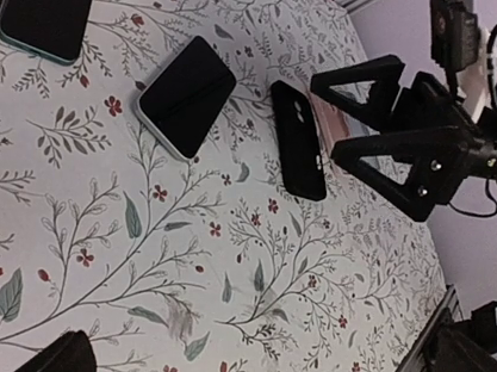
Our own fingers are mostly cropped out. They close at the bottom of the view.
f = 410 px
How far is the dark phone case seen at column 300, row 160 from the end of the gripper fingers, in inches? ~15.9 in
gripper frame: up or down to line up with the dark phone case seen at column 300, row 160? down
